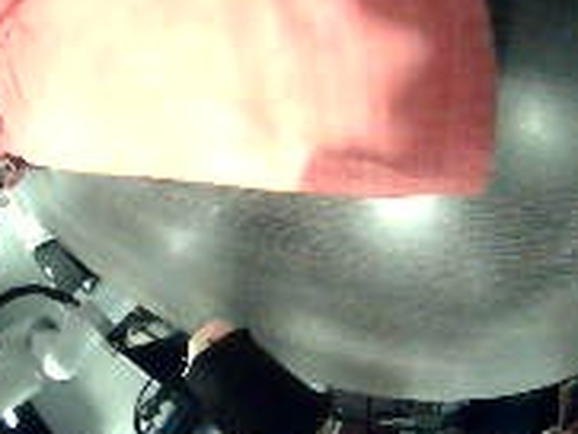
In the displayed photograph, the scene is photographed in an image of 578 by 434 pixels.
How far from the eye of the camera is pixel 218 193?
0.14m

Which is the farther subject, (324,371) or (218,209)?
(324,371)

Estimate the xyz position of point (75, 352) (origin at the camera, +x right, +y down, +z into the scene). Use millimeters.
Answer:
(-441, 327, 368)

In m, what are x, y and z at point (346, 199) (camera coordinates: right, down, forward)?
(0.026, -0.007, 0.110)

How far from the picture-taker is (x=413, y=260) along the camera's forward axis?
11.9 cm

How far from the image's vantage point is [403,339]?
16.4 centimetres

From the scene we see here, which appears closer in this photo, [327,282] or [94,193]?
[327,282]

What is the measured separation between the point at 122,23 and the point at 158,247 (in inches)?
7.22

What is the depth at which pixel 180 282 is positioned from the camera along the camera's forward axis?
0.23 metres

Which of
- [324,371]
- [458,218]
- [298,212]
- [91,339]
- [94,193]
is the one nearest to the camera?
[458,218]

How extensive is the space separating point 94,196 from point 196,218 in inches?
6.01

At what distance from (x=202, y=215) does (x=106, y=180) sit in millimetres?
113

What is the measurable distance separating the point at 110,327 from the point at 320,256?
23.16 inches

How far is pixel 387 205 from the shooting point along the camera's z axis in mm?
105

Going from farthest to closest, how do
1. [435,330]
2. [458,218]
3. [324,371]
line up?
1. [324,371]
2. [435,330]
3. [458,218]

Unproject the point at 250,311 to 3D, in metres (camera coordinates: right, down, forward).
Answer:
(-0.032, 0.083, 0.207)

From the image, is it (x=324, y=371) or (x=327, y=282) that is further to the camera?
(x=324, y=371)

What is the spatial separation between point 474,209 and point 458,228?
1.2cm

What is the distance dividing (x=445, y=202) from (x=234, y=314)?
0.20 m

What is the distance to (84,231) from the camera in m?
0.28

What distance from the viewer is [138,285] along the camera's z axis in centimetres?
30.0

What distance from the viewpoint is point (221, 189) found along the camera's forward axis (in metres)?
0.13

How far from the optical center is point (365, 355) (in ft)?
0.64
